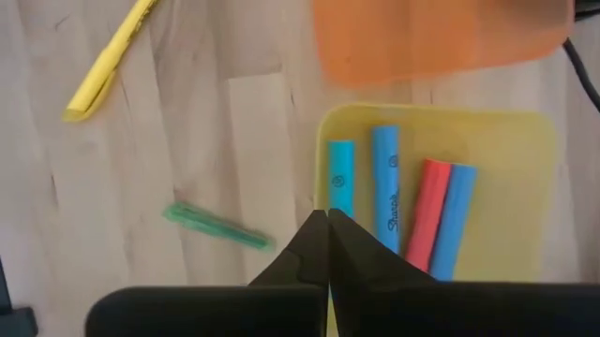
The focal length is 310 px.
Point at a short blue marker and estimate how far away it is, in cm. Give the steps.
Pixel: (340, 146)
Edges: (329, 179), (353, 179)
Apparent span = 353 - 329 = 24 px
True span ≈ 1.7 cm
Distance from the camera = focal length · true span / apparent span = 310 · 1.7 / 24 = 22.0 cm
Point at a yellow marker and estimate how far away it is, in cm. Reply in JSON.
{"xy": [90, 95], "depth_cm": 21.7}
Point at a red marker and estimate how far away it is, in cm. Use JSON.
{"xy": [436, 168], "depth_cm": 21.4}
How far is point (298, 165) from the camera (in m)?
0.231
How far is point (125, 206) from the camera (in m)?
0.238
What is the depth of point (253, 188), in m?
0.234
